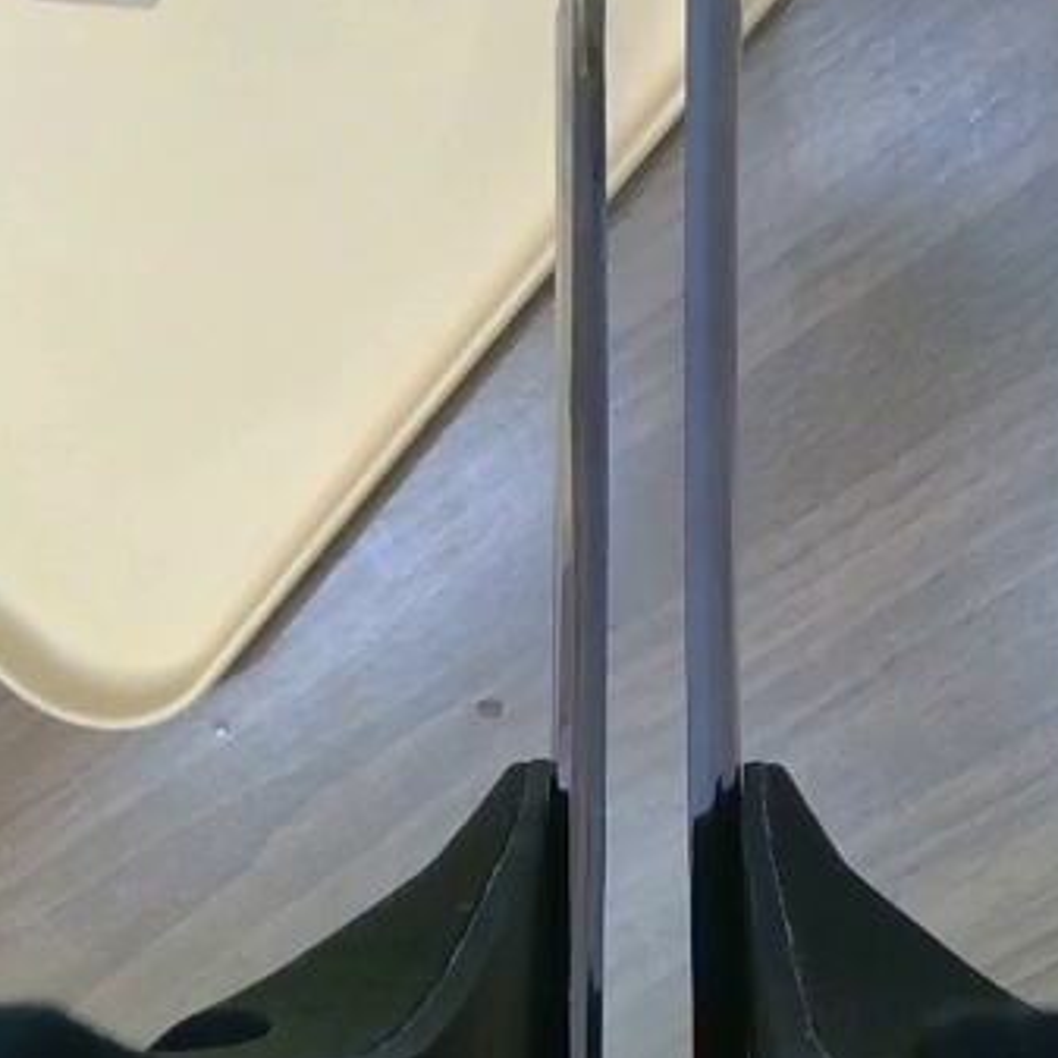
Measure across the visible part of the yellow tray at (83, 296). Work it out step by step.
Physical size ≈ 15.3 cm
Edge pixels: (122, 10), (122, 723)
Size in the image = 723 - 10 = 713 px
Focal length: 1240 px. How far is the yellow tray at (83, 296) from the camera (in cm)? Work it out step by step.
Depth = focal length × physical size / size in the image = 1240 × 15.3 / 713 = 26.6 cm
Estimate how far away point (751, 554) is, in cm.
26.1
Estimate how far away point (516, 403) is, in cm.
25.8
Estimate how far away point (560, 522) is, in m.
0.26
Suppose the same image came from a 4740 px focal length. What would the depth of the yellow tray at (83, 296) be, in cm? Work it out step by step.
Depth = focal length × physical size / size in the image = 4740 × 15.3 / 713 = 101.7 cm
